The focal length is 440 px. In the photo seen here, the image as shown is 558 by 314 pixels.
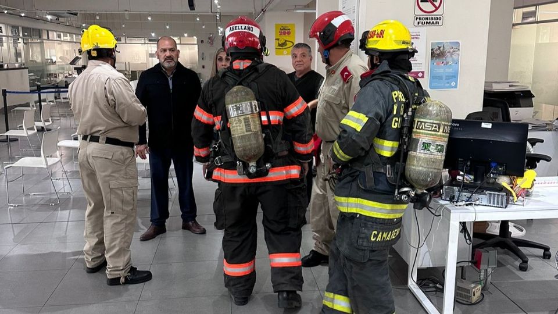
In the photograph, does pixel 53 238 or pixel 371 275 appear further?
pixel 53 238

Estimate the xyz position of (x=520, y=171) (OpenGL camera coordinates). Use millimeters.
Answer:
(1358, -80, -2484)

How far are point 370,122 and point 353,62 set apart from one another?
0.96 m

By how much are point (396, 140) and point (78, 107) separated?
207 cm

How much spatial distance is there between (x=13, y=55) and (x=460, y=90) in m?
16.1

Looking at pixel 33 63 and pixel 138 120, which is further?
pixel 33 63

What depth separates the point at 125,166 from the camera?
3.03 metres

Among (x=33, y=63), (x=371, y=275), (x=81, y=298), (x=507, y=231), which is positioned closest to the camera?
(x=371, y=275)

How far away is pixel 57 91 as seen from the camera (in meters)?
9.54

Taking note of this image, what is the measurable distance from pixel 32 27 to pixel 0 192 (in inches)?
537

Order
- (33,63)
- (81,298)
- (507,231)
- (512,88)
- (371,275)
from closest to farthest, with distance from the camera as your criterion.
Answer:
(371,275) < (81,298) < (507,231) < (512,88) < (33,63)

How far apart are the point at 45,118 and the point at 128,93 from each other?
248 inches

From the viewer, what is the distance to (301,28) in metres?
12.3

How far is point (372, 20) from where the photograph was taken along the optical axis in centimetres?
314

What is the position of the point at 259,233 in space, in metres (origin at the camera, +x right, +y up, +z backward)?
(-0.18, -0.71, -4.09)

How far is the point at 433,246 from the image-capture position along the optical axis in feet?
9.87

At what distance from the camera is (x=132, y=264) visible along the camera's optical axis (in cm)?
341

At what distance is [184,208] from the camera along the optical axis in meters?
4.07

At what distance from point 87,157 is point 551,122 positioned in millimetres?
4562

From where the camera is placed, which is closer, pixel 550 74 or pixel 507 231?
pixel 507 231

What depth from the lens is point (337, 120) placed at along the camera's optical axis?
2.95 metres

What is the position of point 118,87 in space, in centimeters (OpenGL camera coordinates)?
(-104, 45, -286)

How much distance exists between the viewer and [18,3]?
12.7m
